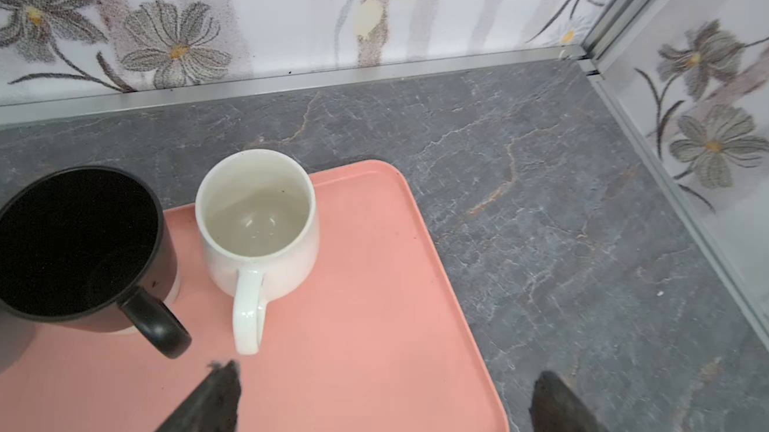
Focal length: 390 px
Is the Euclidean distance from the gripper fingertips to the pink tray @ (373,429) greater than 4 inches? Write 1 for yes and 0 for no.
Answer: 1
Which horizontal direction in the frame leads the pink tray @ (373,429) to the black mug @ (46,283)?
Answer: left
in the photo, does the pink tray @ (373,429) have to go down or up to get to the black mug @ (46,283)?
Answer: up
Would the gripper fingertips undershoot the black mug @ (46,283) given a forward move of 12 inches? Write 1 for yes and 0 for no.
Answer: 0
